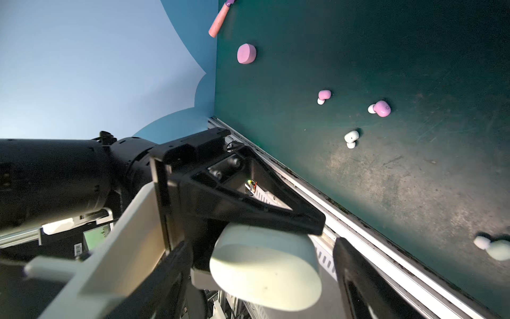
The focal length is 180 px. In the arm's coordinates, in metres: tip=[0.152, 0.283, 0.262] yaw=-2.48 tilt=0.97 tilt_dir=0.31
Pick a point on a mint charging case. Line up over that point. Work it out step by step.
Mint charging case: at (265, 270)
Spot straight below the gripper: (254, 247)
Offset right in the image ≈ 0.007 m
Offset up in the image ≈ -0.008 m
Image right, in the arm's axes = (cos(yaw), sin(yaw)) = (cos(-2.48), sin(-2.48)) = (-0.789, -0.614)
Image up, in the arm's axes = (-sin(yaw), cos(yaw)) = (0.614, -0.789)
Move = offset right × image right + offset up × image up = 0.007 × (-0.789, -0.614) + (-0.008) × (0.614, -0.789) = (-0.010, 0.002) m
New position = tip + move = (0.152, 0.283) + (-0.010, 0.002) = (0.142, 0.285) m
Distance to move = √((-0.010)² + 0.002²) = 0.010 m
Lined up to begin with (within 0.02 m)? 0.010 < 0.02, so yes
